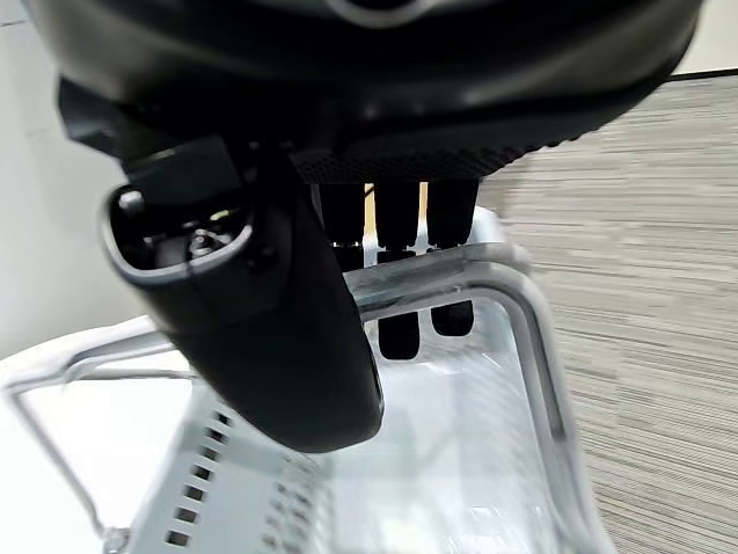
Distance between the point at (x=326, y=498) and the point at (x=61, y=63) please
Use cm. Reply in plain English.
It comes to 39.5 centimetres.

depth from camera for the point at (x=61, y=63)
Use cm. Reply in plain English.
It's about 4.7 centimetres away.

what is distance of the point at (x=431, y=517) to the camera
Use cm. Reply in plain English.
About 32.6 centimetres from the camera.

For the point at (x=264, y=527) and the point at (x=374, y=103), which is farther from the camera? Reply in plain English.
The point at (x=264, y=527) is farther.

